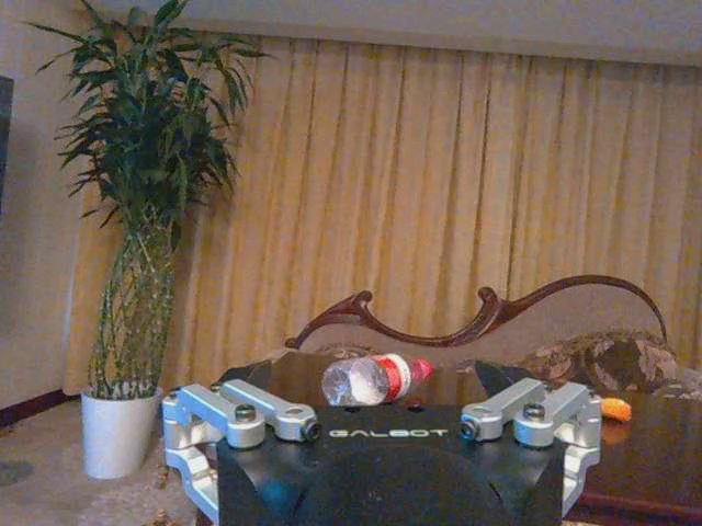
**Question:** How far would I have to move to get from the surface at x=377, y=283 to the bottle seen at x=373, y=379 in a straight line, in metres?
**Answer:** 1.97m

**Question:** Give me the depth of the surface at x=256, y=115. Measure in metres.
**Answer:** 2.57m

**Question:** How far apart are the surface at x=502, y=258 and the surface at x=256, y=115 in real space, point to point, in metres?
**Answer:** 1.67m

